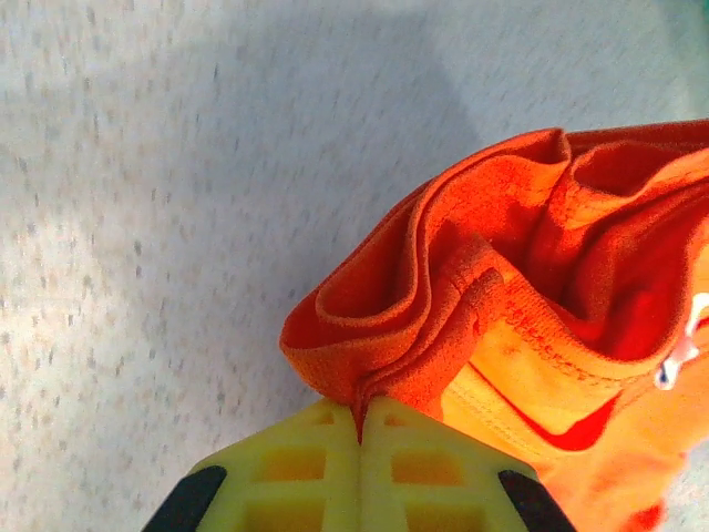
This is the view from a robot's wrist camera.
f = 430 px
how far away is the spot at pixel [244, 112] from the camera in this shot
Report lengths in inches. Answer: 9.2 inches
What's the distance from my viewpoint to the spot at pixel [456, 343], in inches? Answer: 4.1 inches
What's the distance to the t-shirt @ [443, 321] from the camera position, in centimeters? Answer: 10.4 centimeters
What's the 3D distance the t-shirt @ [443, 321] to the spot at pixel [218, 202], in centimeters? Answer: 15.8 centimeters
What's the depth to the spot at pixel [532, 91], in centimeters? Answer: 30.8 centimeters
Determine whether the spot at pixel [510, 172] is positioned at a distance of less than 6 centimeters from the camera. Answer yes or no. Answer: no
